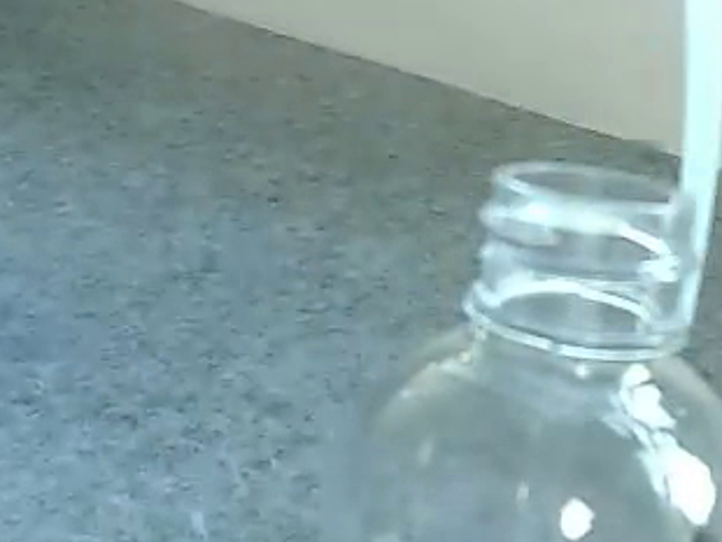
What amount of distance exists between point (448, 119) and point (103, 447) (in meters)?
0.274

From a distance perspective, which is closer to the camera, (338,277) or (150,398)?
(150,398)

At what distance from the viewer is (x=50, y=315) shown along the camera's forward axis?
388 millimetres

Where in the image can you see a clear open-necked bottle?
(532, 501)

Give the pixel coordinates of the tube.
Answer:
[702, 15]

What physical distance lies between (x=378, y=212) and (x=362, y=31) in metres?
0.188

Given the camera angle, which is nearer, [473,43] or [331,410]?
[331,410]

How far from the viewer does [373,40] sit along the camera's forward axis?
0.603 m

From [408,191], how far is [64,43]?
26.5 centimetres

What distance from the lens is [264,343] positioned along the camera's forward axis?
14.54 inches

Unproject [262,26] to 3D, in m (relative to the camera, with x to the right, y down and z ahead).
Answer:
(-0.057, -0.145, 0.658)

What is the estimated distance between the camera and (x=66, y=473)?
315 mm

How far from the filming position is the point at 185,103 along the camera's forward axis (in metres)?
0.555

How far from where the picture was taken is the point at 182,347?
1.207 ft

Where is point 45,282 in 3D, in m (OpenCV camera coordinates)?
(-0.115, 0.005, 0.408)

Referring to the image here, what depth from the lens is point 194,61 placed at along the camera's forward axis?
0.605m

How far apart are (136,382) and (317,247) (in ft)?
0.340

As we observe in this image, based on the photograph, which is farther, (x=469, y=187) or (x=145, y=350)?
(x=469, y=187)

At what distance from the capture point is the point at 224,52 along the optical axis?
24.40 inches
